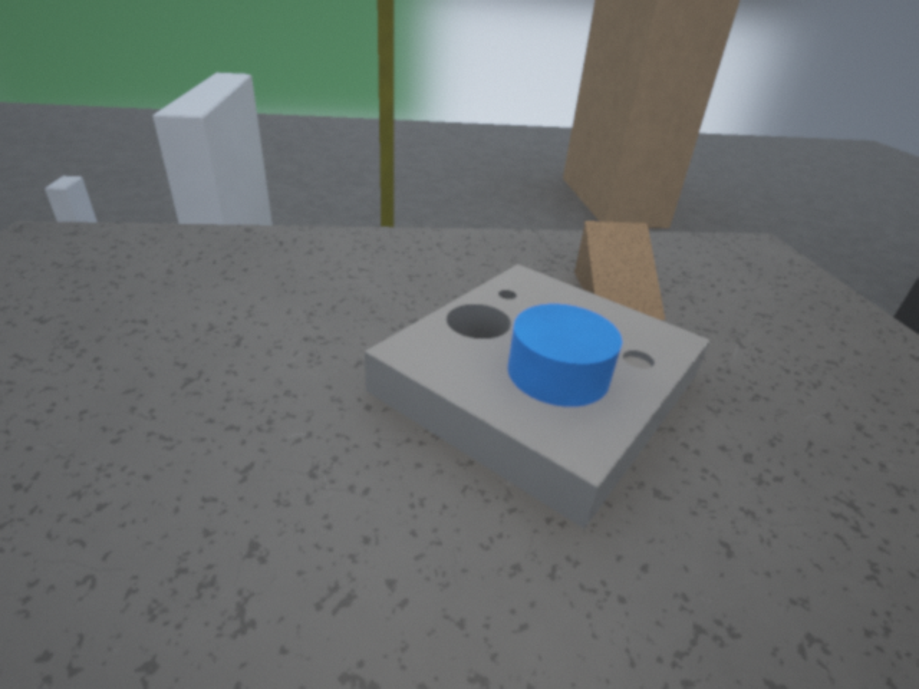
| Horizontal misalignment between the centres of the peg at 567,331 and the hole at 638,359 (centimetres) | 4.9 centimeters |
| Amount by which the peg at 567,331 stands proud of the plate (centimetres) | 2.6 centimeters |
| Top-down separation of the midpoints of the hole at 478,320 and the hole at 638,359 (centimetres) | 9.2 centimeters |
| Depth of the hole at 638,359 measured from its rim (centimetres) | 0.5 centimeters |
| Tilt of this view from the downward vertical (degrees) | 55 degrees |
